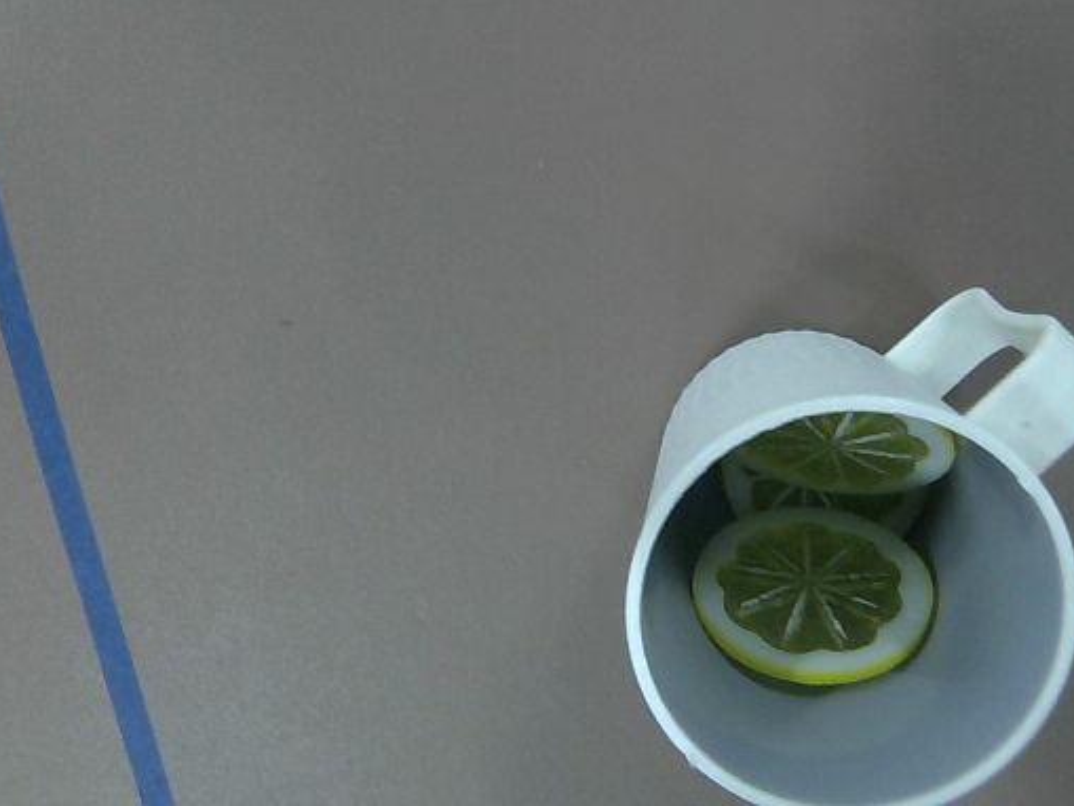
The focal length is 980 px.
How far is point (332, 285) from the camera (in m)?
0.274
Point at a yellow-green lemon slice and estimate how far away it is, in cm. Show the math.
Position in the image: (750, 490)
Opposite edges: (721, 482), (917, 517)
Span in the image = √((917 - 721)² + (517 - 482)²) = 199 px
True span ≈ 5.4 cm
Depth = focal length × true span / span in the image = 980 × 5.4 / 199 = 26.6 cm
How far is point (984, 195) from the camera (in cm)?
26.3
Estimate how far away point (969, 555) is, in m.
0.230
